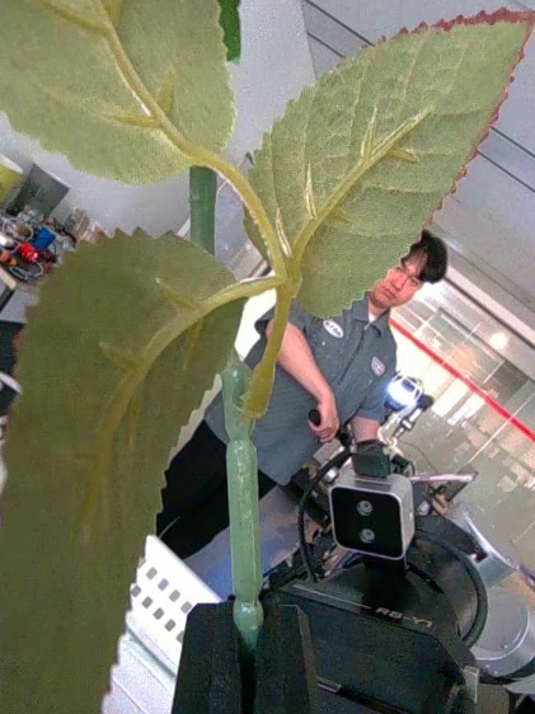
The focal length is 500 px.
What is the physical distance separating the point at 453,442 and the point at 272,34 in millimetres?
4147

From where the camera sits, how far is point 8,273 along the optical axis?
183.8cm

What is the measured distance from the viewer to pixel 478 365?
5342 mm

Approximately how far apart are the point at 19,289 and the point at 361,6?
252.7cm

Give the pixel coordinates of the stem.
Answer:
[242,522]

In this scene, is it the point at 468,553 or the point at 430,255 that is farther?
the point at 430,255

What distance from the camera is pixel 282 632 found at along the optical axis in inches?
3.53

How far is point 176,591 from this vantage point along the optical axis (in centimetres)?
76.2

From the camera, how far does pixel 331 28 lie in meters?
3.287

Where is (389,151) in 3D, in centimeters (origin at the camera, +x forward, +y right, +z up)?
(8.6, 2.1, 3.5)

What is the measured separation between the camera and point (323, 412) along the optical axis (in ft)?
5.221

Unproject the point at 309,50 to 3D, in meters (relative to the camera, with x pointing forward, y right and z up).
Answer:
(3.697, 0.306, 2.254)

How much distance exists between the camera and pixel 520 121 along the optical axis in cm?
279.4

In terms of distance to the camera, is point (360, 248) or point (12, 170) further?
point (12, 170)

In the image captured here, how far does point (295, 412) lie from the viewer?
5.425 feet

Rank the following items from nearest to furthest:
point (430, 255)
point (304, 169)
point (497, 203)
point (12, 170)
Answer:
1. point (304, 169)
2. point (430, 255)
3. point (12, 170)
4. point (497, 203)

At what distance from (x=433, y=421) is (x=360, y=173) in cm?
567.7

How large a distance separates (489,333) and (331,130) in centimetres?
575.9
